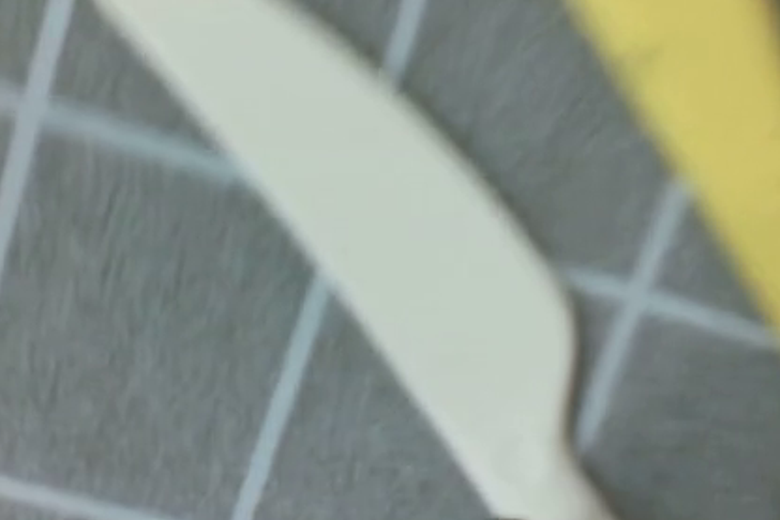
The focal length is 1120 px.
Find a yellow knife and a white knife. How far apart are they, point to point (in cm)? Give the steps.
Yellow knife: at (713, 91), depth ≈ 13.6 cm
White knife: at (357, 222), depth ≈ 13.8 cm
Difference in the image plane ≈ 4.5 cm
Depth difference = 13.8 − 13.6 = 0.2 cm
Straight-line distance = √(difference in the image plane² + depth difference²) = √(4.5² + 0.2²) = 4.5 cm
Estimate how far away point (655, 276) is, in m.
0.143
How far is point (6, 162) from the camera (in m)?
0.134
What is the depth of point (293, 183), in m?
0.136
